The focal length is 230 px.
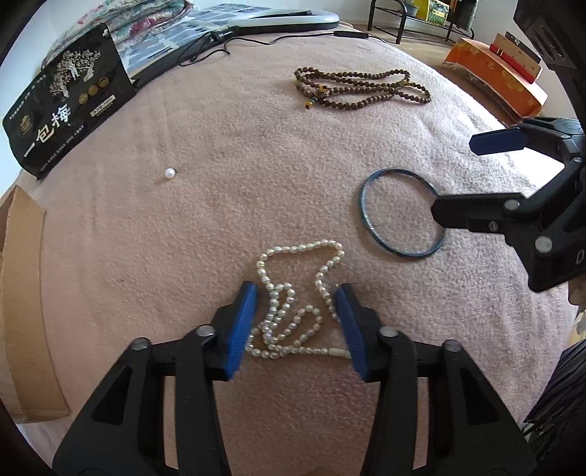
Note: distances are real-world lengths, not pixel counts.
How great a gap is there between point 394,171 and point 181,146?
0.574 feet

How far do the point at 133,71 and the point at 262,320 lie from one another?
0.511 metres

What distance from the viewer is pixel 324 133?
168 mm

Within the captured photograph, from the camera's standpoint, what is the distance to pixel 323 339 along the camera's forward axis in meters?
0.108

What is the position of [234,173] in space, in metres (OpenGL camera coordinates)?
(-0.042, 0.041, -0.152)

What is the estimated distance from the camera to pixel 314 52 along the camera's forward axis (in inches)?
9.90

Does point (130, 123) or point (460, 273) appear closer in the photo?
point (460, 273)

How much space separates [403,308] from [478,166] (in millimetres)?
165

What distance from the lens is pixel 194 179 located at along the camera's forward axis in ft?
0.499

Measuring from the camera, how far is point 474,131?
0.613 ft

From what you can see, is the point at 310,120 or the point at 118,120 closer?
the point at 310,120

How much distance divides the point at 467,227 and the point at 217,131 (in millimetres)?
193

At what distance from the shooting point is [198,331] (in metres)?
0.073

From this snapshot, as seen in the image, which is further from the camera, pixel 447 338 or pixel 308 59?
pixel 308 59

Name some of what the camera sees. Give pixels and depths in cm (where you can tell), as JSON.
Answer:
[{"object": "heaped pearl necklace", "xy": [273, 311]}, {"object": "pink blanket", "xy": [220, 220], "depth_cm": 13.7}]

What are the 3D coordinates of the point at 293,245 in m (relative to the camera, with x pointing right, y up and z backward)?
(0.000, -0.008, -0.130)

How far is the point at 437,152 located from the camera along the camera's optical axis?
0.164m

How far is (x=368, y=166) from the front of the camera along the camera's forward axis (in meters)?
0.155
